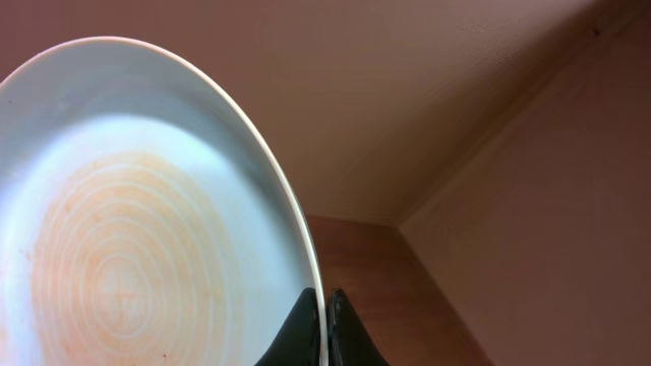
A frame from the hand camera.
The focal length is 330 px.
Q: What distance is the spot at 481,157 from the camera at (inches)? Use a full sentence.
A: Seen from the camera, the spot at 481,157 lies at a depth of 31.3 inches.
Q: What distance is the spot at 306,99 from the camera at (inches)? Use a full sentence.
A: Seen from the camera, the spot at 306,99 lies at a depth of 19.8 inches.
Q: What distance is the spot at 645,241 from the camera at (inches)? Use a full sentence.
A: Seen from the camera, the spot at 645,241 lies at a depth of 22.1 inches.
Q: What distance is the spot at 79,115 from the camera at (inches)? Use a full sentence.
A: Seen from the camera, the spot at 79,115 lies at a depth of 5.0 inches.
